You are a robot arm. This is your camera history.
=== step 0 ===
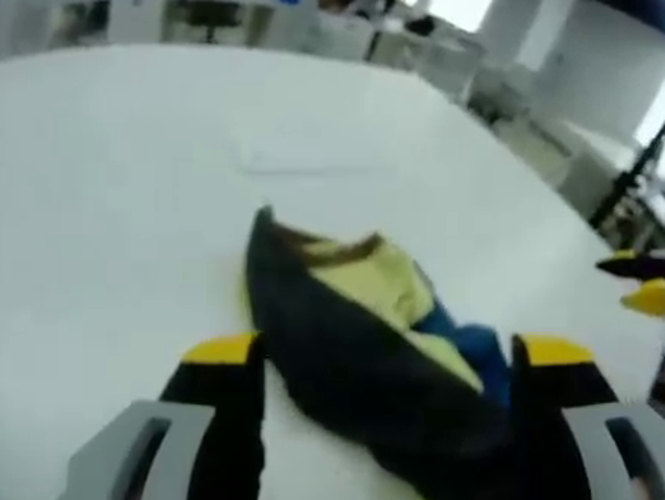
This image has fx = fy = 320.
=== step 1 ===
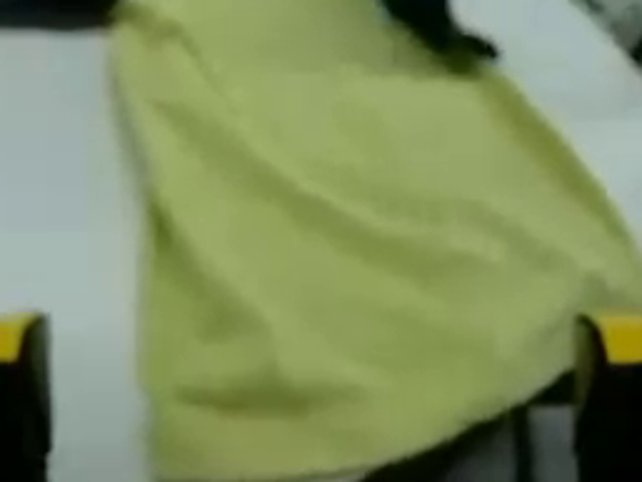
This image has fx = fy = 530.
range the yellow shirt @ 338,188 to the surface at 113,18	0.156 m
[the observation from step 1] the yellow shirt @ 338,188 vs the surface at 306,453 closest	The surface at 306,453
